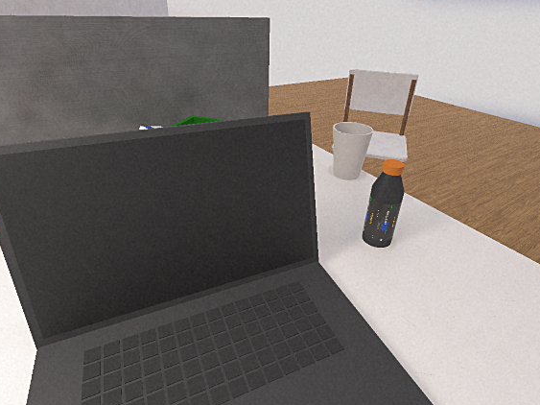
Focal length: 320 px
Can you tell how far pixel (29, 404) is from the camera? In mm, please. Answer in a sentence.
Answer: It's about 316 mm away.
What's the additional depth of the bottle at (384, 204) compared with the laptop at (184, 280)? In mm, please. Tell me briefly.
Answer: 79 mm behind.
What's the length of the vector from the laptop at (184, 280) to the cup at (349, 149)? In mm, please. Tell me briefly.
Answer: Straight line: 444 mm.
